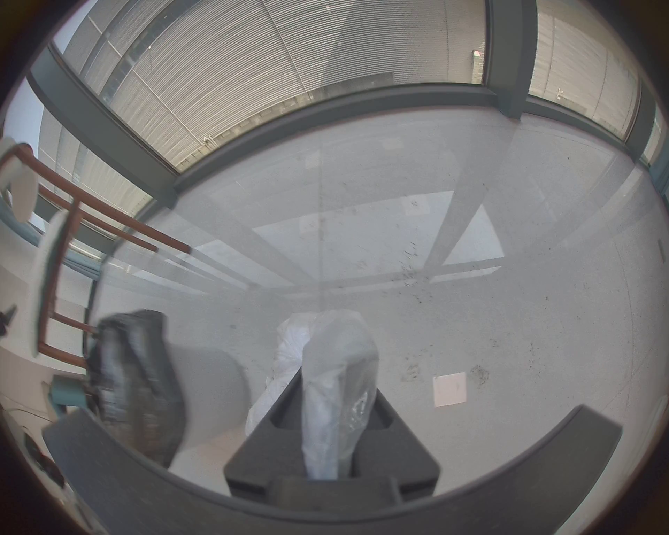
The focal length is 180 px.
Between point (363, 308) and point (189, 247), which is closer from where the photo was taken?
point (363, 308)

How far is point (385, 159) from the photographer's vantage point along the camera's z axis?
378 millimetres

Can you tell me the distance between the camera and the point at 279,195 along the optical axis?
0.440 m

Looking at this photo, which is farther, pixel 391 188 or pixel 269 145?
pixel 269 145

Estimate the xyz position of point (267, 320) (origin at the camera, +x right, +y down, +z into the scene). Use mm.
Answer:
(-126, 102, 334)

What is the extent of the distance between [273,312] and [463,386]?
0.351 metres

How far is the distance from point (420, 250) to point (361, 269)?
0.351ft

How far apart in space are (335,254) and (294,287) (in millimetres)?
99

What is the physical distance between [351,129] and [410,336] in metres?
0.558

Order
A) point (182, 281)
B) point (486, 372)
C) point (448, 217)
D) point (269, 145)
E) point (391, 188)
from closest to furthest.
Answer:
point (486, 372) < point (448, 217) < point (391, 188) < point (182, 281) < point (269, 145)

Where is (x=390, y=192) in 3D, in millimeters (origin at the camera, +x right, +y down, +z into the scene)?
(120, -155, 344)

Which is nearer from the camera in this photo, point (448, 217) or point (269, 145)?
point (448, 217)

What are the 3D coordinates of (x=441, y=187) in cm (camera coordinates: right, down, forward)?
(22.3, -16.5, 31.5)

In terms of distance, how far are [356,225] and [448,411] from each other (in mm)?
356

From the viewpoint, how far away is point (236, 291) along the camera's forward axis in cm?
38.2

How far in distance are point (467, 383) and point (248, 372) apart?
15.20 inches

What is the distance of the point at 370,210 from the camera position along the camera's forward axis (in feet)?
1.130

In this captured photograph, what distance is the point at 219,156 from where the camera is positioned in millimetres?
562

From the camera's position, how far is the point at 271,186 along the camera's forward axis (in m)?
0.464

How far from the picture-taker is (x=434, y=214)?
0.990 feet

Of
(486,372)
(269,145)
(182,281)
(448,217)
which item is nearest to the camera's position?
(486,372)

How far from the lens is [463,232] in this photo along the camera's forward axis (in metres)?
0.275

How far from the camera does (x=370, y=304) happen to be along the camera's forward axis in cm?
28.7
